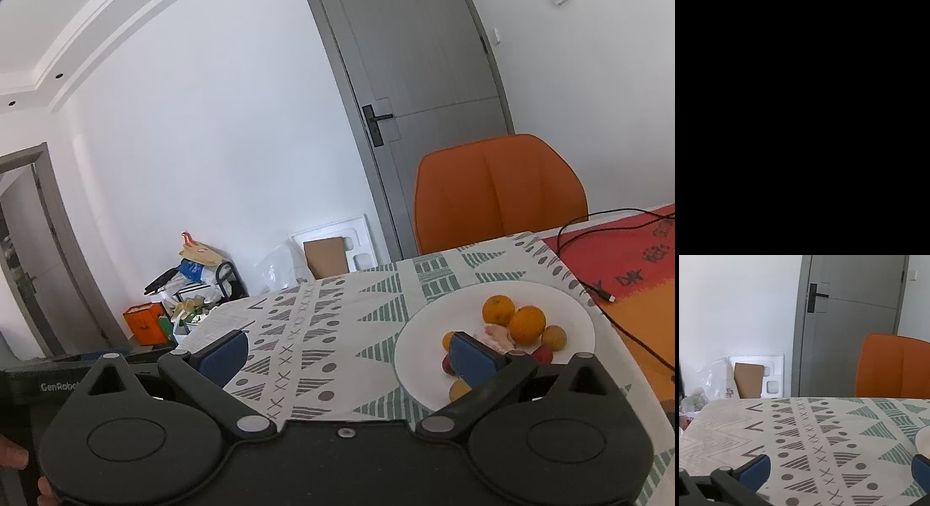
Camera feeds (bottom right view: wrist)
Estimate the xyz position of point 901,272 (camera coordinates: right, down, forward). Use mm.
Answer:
(780, -975, 1564)

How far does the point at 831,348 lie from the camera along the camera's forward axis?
174.5 cm

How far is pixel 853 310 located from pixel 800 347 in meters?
0.526

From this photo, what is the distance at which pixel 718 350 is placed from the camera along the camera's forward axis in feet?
5.456

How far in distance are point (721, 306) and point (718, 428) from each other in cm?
140.7

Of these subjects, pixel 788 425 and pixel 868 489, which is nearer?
pixel 868 489

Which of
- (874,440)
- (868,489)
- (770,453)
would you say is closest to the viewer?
(868,489)

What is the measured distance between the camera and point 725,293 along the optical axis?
1.521 metres

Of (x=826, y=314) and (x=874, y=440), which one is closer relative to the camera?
(x=874, y=440)

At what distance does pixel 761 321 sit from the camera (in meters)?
1.631

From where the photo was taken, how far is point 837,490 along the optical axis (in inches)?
11.23

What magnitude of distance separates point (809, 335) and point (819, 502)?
152.6cm

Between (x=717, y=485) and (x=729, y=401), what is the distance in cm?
48.6

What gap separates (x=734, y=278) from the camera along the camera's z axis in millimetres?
1488

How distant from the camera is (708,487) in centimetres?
8.4

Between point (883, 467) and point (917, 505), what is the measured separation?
0.302 m

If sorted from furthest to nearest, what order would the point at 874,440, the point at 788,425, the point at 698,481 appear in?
the point at 788,425
the point at 874,440
the point at 698,481

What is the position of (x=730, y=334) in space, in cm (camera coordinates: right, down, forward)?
(-60.0, -37.0, 163.5)

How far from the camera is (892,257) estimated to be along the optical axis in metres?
1.513

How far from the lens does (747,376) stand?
1700 mm

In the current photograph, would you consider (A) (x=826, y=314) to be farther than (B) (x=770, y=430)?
Yes

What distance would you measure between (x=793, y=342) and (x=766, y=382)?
1.280 ft

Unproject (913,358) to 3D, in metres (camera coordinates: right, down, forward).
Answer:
(0.466, -0.107, 0.849)
